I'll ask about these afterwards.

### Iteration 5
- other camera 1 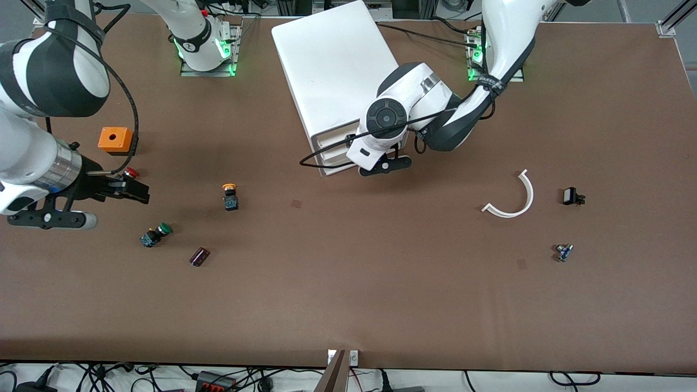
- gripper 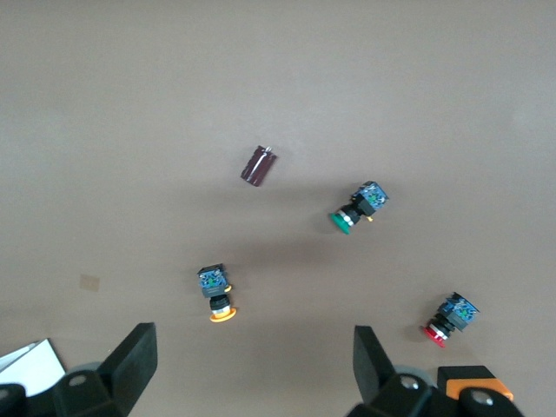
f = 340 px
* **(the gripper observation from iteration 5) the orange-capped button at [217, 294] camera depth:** 19.0 in.
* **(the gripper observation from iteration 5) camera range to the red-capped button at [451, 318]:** 19.1 in.

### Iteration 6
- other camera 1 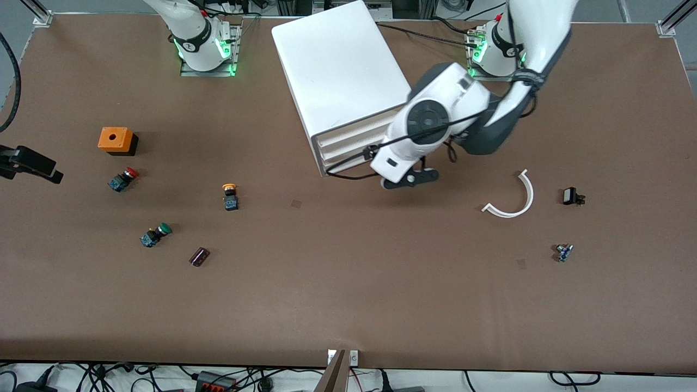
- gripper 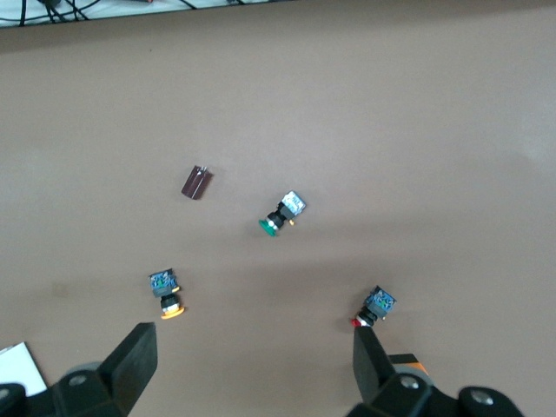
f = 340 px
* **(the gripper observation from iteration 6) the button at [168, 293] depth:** 22.0 in.
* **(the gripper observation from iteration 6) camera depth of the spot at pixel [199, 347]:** 23.4 in.
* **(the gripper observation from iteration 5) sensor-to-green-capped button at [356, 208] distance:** 18.4 in.
